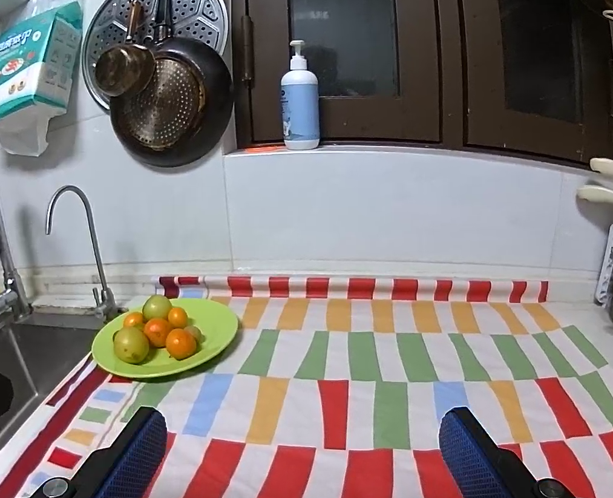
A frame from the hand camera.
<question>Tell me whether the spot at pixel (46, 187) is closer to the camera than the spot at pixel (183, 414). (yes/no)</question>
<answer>No</answer>
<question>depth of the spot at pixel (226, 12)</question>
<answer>About 518 millimetres</answer>
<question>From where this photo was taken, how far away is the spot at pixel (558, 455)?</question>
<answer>About 267 millimetres</answer>
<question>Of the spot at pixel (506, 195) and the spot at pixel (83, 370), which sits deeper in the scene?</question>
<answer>The spot at pixel (506, 195)</answer>
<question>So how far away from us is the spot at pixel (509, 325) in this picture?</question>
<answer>About 524 millimetres</answer>
